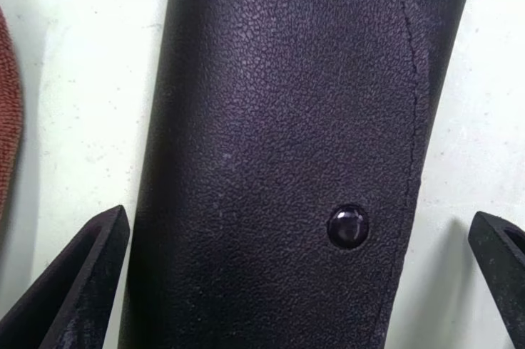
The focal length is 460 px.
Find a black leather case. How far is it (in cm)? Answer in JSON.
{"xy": [303, 63], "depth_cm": 9.6}
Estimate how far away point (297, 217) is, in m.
0.101
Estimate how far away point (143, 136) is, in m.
0.136
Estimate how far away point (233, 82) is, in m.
0.096
